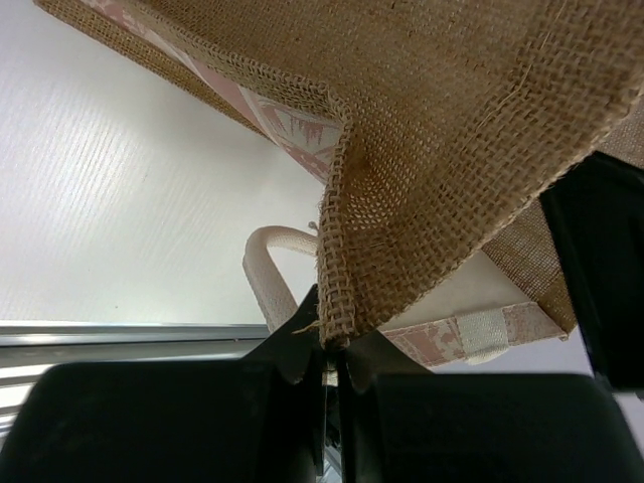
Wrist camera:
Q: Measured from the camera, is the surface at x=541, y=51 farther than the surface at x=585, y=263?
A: no
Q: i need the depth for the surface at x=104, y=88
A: ~23.0 centimetres
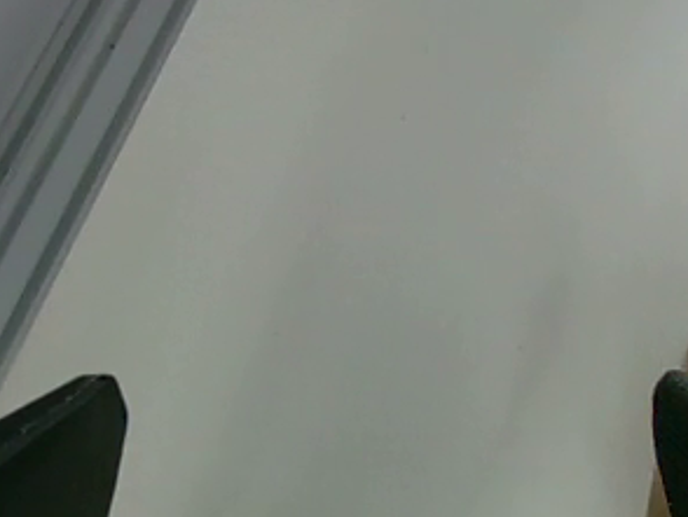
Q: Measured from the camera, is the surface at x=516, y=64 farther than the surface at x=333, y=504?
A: yes
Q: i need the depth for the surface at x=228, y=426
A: ~51.1 centimetres
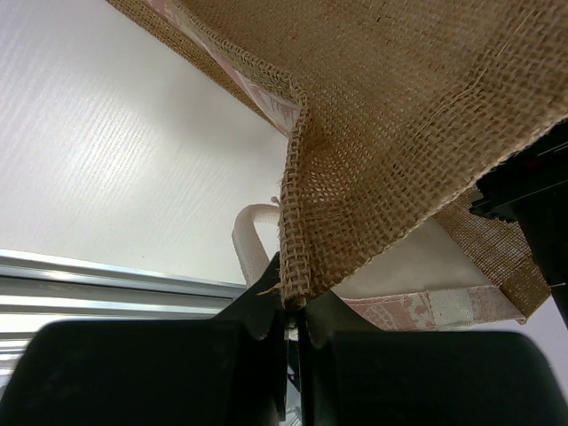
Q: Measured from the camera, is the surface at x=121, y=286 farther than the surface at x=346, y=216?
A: yes
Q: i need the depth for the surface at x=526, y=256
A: ~35.4 centimetres
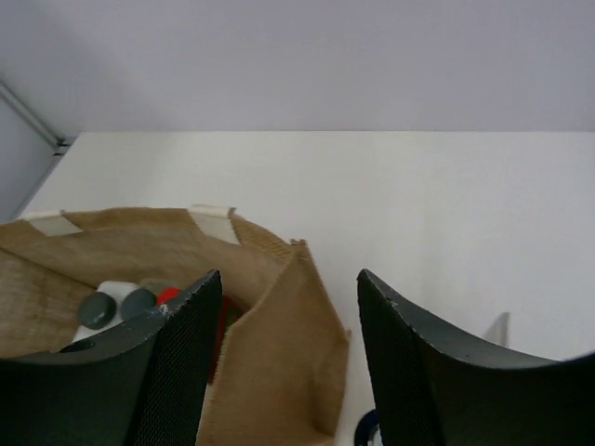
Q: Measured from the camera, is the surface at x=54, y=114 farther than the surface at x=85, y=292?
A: yes
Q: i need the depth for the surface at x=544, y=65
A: ~48.2 centimetres
